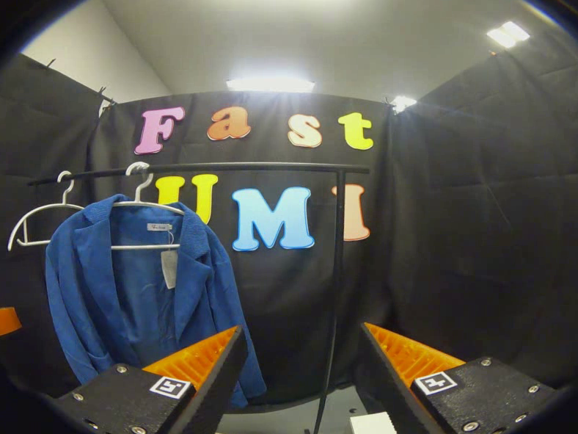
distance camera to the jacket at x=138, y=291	0.38 metres.
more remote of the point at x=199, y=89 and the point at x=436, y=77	The point at x=199, y=89.
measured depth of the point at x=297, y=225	1.01 metres.
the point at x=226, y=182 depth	1.04 metres.
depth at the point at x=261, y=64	2.25 metres.
